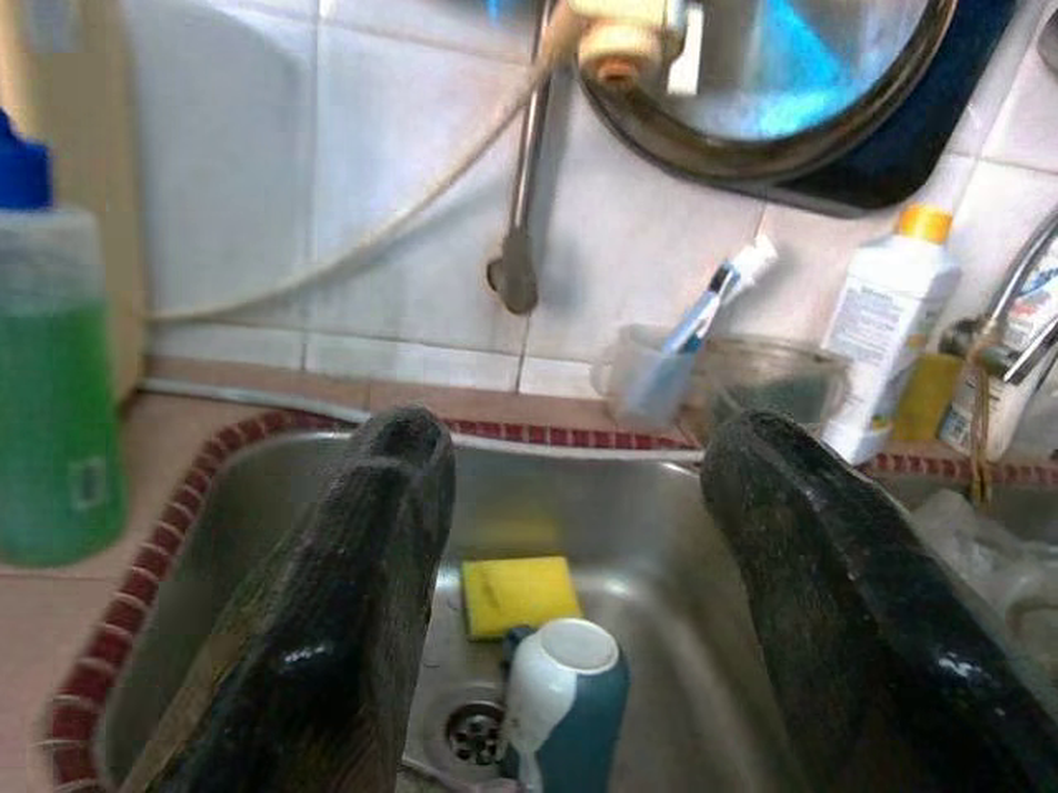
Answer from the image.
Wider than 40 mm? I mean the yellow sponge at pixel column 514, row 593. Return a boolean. True
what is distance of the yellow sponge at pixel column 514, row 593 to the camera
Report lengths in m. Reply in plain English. Looking through the camera, the yellow sponge at pixel column 514, row 593 is about 0.567 m away.
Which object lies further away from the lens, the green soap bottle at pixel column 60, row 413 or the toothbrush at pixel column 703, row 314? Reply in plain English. As for the green soap bottle at pixel column 60, row 413 and the toothbrush at pixel column 703, row 314, the farther away is the toothbrush.
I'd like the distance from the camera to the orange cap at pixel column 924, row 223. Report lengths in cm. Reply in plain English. From where the picture was taken, the orange cap at pixel column 924, row 223 is about 55.1 cm away.
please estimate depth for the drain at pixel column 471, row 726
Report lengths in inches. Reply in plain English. The drain at pixel column 471, row 726 has a depth from the camera of 19.3 in.
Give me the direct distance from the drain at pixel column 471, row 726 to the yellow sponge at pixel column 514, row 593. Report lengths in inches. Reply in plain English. The direct distance between the drain at pixel column 471, row 726 and the yellow sponge at pixel column 514, row 593 works out to 4.4 in.
